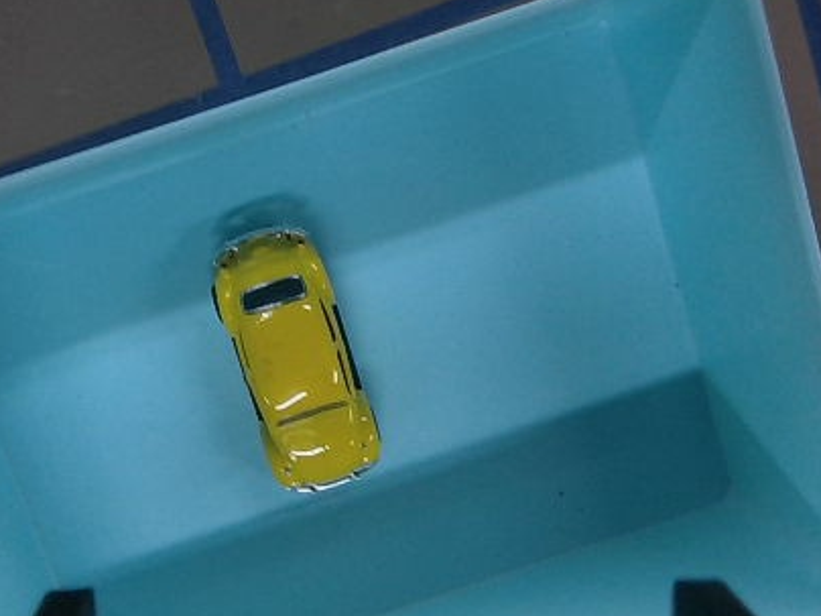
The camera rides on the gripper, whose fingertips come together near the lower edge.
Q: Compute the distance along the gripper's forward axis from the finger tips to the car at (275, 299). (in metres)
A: 0.21
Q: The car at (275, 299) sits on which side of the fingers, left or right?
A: left
